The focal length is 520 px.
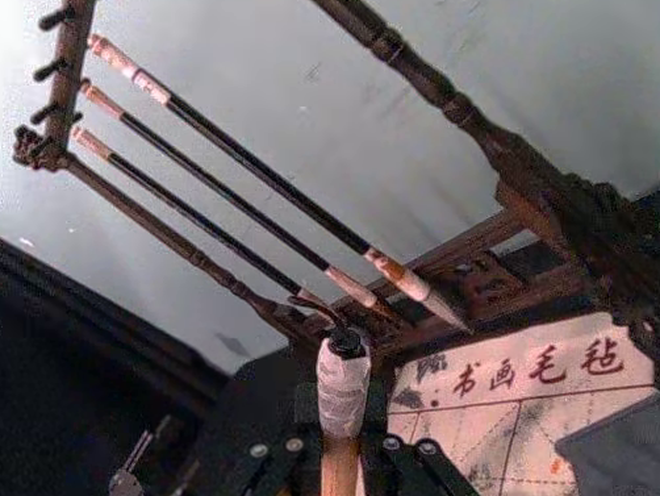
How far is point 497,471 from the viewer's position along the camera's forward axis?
303 millimetres

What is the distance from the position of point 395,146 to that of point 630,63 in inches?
6.55

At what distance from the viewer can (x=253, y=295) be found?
408 mm

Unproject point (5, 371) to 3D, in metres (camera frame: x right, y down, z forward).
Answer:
(-0.570, 0.218, 0.893)

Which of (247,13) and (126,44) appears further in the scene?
(126,44)

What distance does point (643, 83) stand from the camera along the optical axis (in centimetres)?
29.1

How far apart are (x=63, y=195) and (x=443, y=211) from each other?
53.7 cm

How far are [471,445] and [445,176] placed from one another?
19.5 centimetres

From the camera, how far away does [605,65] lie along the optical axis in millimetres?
291

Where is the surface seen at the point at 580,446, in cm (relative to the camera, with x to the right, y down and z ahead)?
(9.1, 7.2, 19.1)

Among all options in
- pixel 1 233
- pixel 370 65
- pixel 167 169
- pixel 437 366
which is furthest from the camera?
pixel 1 233

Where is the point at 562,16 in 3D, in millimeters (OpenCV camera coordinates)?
(126, -126, 280)

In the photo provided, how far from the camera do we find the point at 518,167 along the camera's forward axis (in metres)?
0.223

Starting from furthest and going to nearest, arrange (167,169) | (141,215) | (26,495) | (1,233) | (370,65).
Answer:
(1,233) > (26,495) > (167,169) > (141,215) > (370,65)

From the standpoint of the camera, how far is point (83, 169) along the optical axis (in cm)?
37.5

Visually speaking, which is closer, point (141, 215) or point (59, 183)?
point (141, 215)

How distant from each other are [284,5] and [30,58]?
1.012ft

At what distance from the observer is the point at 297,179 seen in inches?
18.89

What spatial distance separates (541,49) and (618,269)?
0.460 ft

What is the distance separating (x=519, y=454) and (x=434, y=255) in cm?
12.2

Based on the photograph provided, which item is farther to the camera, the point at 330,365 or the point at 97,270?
the point at 97,270

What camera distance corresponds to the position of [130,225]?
2.288 ft

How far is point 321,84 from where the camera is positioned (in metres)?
0.384
